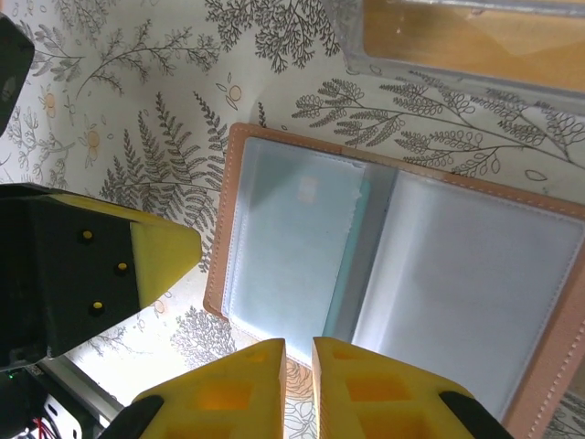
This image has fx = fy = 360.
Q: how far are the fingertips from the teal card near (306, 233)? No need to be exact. 7cm.
